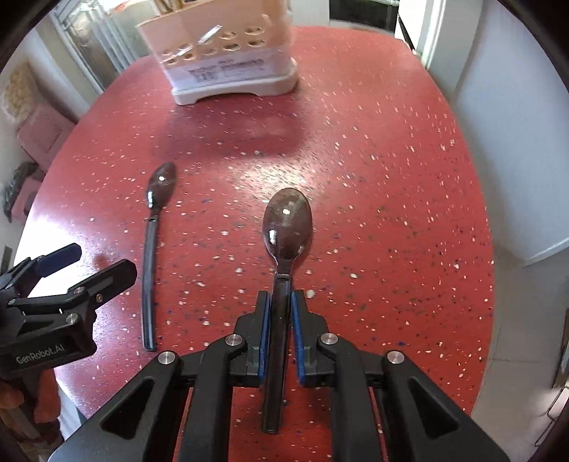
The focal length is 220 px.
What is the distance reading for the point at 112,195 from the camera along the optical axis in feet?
0.612

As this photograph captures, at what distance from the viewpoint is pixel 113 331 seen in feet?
0.451

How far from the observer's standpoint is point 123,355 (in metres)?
0.130

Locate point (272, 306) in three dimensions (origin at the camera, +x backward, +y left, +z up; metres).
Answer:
(-0.121, 0.003, -0.036)

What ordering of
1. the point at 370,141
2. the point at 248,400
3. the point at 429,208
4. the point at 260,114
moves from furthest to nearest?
the point at 260,114
the point at 370,141
the point at 429,208
the point at 248,400

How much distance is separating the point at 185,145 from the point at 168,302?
0.151m

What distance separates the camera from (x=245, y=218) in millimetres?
156

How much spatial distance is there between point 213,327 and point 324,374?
9.2 centimetres

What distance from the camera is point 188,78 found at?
180mm

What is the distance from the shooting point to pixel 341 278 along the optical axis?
0.440 feet

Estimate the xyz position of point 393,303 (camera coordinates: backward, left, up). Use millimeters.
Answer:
(-124, -75, -40)

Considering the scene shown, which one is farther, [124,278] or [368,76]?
[368,76]

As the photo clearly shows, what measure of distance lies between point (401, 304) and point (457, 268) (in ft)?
0.190

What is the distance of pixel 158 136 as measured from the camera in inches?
8.10

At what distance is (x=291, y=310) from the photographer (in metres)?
0.110

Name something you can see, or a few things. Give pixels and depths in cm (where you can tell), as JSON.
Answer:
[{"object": "beige utensil holder", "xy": [227, 64], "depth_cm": 16.4}, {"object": "white wall", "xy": [515, 141]}, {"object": "dark spoon", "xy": [287, 227], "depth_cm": 13.8}, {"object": "round red speckled table", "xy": [391, 177], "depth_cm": 15.3}]

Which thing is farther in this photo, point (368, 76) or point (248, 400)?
point (368, 76)

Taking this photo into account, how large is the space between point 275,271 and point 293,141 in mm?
113
